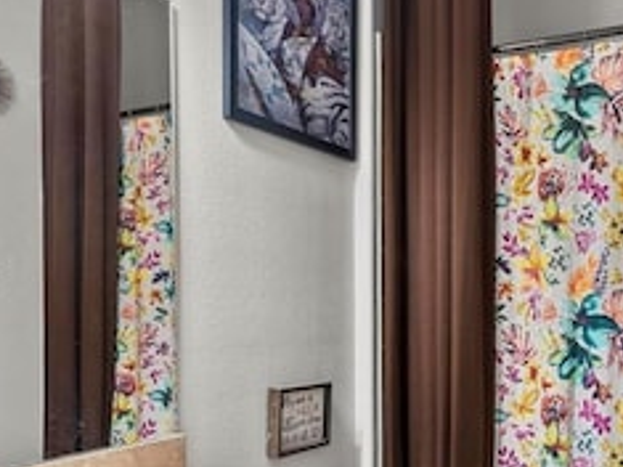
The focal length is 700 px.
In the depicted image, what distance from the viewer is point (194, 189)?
1499 millimetres

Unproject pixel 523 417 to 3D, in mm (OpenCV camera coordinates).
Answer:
(572, 496, 1773)

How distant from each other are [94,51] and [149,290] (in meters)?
0.43

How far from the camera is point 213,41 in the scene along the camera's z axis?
156 cm

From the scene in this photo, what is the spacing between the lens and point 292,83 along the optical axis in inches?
68.2

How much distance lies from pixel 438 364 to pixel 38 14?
1.13 metres

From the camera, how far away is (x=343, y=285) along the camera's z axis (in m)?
1.91

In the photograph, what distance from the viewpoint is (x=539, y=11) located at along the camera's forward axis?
2.35 meters

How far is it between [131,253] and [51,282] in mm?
161

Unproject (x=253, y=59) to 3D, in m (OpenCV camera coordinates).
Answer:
(-0.11, -0.37, 1.63)

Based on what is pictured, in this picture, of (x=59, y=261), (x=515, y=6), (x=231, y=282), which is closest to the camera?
(x=59, y=261)

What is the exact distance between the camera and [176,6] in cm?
149

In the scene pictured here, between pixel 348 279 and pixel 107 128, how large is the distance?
0.79 metres

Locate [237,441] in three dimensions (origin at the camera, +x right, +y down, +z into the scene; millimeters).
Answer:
(-144, 450, 1531)

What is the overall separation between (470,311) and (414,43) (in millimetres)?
735

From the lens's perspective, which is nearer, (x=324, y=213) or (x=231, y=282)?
(x=231, y=282)

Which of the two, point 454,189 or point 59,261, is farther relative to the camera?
point 454,189

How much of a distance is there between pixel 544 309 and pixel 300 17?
3.11 feet

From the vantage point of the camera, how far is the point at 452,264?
177 cm

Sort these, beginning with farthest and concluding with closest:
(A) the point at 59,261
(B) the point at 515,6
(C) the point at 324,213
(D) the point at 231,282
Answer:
1. (B) the point at 515,6
2. (C) the point at 324,213
3. (D) the point at 231,282
4. (A) the point at 59,261

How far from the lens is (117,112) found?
1383mm

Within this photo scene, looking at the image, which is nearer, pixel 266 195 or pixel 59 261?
pixel 59 261

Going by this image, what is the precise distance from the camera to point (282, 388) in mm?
1670
